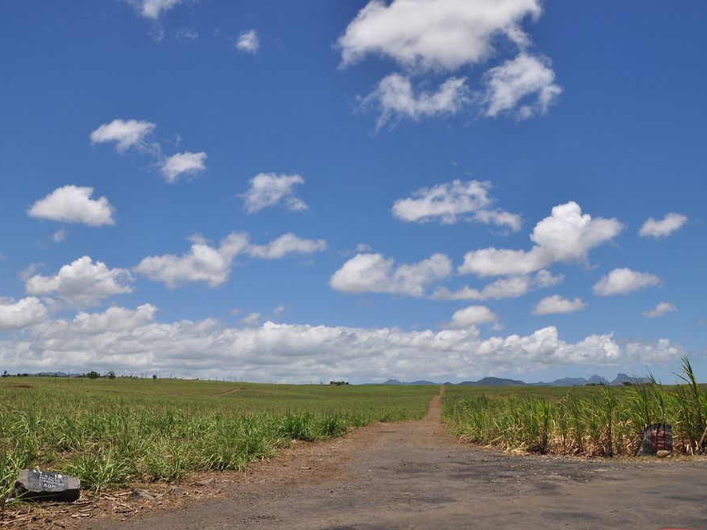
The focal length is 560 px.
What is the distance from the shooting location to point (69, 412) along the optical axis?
19.2m

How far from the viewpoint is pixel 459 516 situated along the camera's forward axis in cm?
699

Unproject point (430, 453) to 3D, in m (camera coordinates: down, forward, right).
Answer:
(5.53, 16.25, 2.26)

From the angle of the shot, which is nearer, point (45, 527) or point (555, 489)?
point (45, 527)

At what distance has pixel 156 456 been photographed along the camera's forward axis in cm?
1069

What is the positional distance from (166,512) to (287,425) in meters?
10.9

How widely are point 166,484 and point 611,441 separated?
437 inches

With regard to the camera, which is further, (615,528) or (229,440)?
(229,440)

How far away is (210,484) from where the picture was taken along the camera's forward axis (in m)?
10.4

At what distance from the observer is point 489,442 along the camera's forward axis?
62.9 feet

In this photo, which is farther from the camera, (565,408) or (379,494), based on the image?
(565,408)

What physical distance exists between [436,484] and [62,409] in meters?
18.4

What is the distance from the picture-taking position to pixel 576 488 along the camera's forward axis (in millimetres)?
8986

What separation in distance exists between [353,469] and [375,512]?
17.7 ft

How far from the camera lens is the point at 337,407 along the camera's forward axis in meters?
49.9

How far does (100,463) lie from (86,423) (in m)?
5.20

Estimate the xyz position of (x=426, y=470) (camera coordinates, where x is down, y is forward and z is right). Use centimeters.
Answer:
(447, 1207, 158)

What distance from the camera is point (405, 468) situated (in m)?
12.6

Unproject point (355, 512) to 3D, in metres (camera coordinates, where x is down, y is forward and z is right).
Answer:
(3.39, 7.59, 0.03)

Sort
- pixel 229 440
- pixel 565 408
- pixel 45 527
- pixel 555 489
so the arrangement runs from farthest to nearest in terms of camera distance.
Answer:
pixel 565 408
pixel 229 440
pixel 555 489
pixel 45 527

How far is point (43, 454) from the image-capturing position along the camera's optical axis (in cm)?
1066

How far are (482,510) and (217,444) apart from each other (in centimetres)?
726

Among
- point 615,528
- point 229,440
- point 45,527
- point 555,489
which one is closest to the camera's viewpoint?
point 615,528
